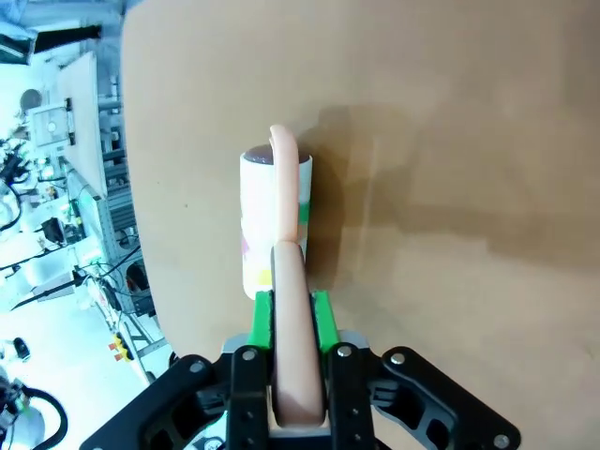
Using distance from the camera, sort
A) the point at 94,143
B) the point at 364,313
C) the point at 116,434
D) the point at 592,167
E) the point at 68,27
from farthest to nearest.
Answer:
1. the point at 68,27
2. the point at 94,143
3. the point at 364,313
4. the point at 592,167
5. the point at 116,434

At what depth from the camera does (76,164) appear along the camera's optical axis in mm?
1532

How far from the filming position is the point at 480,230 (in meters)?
0.147

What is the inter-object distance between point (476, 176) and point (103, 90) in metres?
3.459

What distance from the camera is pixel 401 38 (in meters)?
0.148

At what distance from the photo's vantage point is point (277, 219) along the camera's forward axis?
173 millimetres

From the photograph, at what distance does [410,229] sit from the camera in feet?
0.579

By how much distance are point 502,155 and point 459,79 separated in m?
0.040

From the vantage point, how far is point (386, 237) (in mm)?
189

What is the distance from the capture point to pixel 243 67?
0.241 metres

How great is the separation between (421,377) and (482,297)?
8.0 cm

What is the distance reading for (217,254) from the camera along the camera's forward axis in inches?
13.49

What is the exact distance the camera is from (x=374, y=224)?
19.4cm

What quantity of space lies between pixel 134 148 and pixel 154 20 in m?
0.196

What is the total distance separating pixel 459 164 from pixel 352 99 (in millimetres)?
71

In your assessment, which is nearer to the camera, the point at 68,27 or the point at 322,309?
the point at 322,309

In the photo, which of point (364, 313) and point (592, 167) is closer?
point (592, 167)

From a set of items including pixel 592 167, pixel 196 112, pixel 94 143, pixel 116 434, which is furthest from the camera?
pixel 94 143

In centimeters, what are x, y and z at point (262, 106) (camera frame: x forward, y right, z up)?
(23.6, -2.8, 9.1)

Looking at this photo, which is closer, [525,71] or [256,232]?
[525,71]

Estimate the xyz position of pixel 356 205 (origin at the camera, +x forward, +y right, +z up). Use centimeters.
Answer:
(19.9, 3.3, 1.5)

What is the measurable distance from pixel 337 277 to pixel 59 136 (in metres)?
1.848

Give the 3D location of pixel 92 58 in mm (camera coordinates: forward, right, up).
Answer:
(1056, -830, 689)
